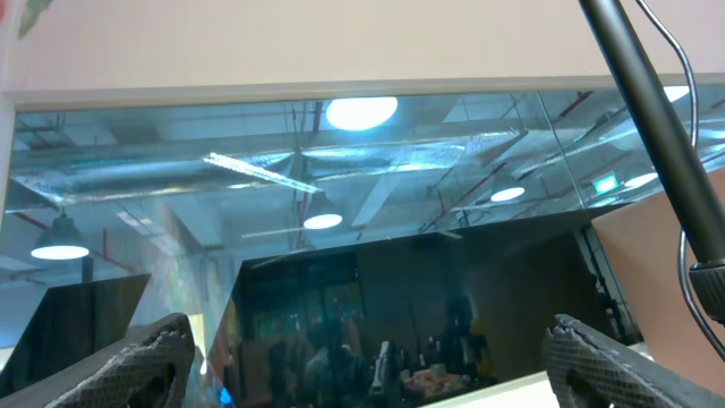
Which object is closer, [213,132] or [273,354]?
[273,354]

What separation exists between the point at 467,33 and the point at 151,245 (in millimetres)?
1217

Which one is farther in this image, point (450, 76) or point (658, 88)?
point (450, 76)

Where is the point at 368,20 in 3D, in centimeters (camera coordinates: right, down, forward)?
(1.1, -60.0, 119.9)

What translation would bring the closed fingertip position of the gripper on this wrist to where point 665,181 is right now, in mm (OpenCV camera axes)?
(170, -46, 110)

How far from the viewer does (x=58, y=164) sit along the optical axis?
1.247 m

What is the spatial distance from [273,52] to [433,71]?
20.16 inches

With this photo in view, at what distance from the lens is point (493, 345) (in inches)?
39.88

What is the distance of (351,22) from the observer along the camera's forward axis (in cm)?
118.4

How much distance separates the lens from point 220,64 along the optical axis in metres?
1.057

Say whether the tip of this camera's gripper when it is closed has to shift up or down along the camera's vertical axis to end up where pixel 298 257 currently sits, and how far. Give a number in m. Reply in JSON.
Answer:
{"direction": "down", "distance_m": 0.110}

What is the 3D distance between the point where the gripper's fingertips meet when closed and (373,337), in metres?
0.917

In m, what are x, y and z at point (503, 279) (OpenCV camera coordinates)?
(0.411, 0.223, 1.093)

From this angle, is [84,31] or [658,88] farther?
[84,31]

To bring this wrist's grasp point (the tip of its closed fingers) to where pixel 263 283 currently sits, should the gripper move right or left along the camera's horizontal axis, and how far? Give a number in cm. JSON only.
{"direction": "left", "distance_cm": 26.3}

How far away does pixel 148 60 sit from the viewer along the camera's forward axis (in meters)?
1.016

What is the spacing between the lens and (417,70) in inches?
47.15

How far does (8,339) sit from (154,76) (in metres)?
0.712

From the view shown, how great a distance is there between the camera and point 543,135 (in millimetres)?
2045

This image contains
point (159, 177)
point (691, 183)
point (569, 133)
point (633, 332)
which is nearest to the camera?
point (691, 183)

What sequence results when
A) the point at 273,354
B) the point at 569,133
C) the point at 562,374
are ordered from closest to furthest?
the point at 562,374 < the point at 273,354 < the point at 569,133

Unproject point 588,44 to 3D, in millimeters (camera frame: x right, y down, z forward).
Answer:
(861, -616, 1406)

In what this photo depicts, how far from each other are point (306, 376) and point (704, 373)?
0.978 m

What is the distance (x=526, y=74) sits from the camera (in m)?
1.303

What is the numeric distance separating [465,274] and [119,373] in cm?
107.1

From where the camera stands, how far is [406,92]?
1220 mm

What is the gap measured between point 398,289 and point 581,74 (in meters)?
1.076
